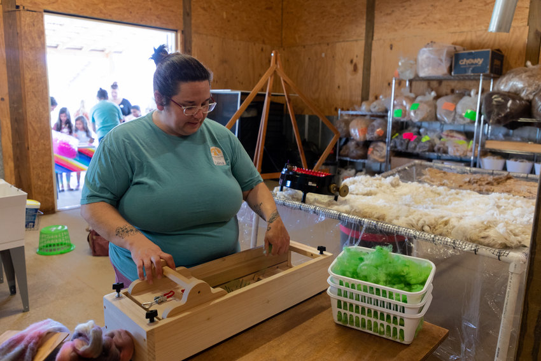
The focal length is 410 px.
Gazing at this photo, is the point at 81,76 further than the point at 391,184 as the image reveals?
Yes

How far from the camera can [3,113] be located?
4109 mm

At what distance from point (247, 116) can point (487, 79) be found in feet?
9.44

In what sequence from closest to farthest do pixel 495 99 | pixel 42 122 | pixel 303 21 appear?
pixel 495 99 → pixel 42 122 → pixel 303 21

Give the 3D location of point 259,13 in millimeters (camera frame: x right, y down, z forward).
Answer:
(-160, -2553, 6301)

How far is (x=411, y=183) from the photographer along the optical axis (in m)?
2.57

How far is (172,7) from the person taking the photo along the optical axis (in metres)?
5.24

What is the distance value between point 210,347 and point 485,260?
1.21 m

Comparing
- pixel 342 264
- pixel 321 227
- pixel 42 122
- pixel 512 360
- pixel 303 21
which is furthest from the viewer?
pixel 303 21

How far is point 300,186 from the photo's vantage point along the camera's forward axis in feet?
6.97

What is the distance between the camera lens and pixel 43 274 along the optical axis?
9.94 ft

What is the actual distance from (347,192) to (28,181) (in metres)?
3.69

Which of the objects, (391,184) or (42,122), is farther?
(42,122)

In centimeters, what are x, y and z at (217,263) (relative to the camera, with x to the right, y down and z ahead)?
(-16, 25, 124)

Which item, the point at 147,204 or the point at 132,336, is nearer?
the point at 132,336

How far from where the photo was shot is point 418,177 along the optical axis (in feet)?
10.3

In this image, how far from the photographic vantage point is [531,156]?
168 inches

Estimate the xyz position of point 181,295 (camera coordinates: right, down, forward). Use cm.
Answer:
(-24, 31, 111)

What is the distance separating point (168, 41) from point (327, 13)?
7.64 ft

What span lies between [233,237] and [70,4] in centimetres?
413

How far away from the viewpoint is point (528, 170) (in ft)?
13.0

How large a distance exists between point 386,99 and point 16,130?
4202 millimetres

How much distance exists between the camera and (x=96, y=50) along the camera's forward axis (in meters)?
7.50
